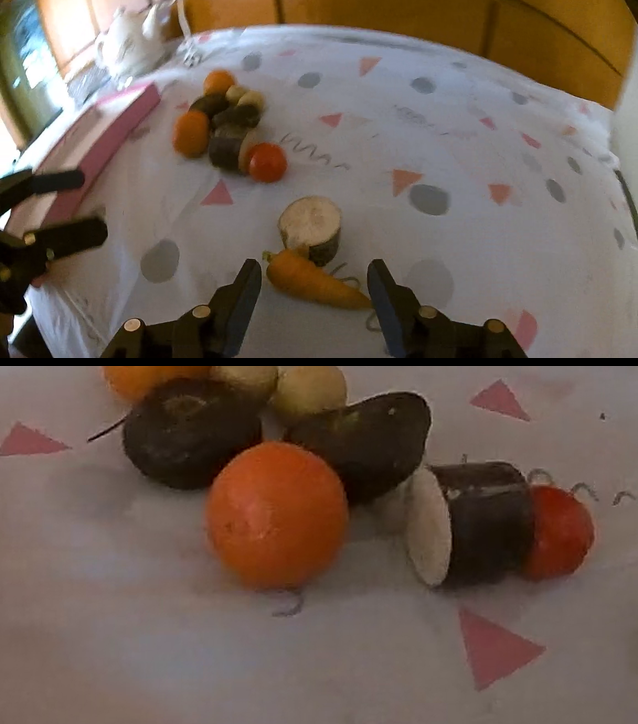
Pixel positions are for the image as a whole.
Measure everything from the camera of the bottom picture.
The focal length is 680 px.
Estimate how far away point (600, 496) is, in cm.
23.4
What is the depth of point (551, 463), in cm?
24.3
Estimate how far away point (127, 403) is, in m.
0.23
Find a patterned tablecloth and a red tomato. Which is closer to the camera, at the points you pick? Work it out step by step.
Patterned tablecloth: at (344, 697), depth ≈ 17.0 cm
Red tomato: at (556, 532), depth ≈ 19.2 cm
Compare the depths: 17.0 < 19.2
Answer: patterned tablecloth
